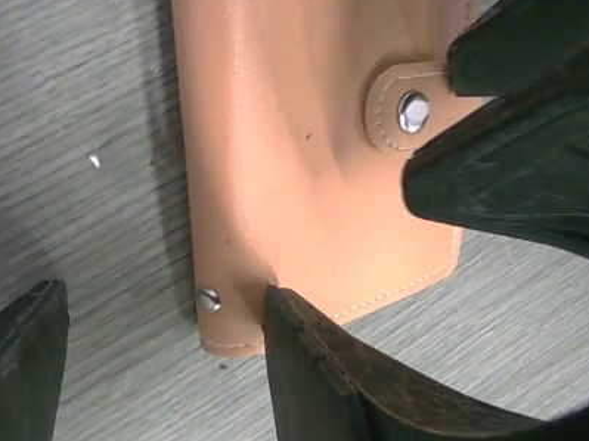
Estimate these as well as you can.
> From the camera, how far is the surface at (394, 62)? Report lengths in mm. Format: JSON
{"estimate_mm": 154}
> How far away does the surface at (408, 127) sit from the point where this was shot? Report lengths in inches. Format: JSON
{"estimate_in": 6.2}
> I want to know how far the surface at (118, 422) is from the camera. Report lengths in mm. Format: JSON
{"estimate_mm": 162}
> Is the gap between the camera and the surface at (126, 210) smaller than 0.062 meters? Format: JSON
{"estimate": false}
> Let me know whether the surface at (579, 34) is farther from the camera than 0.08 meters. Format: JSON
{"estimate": true}
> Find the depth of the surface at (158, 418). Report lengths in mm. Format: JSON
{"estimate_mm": 168}
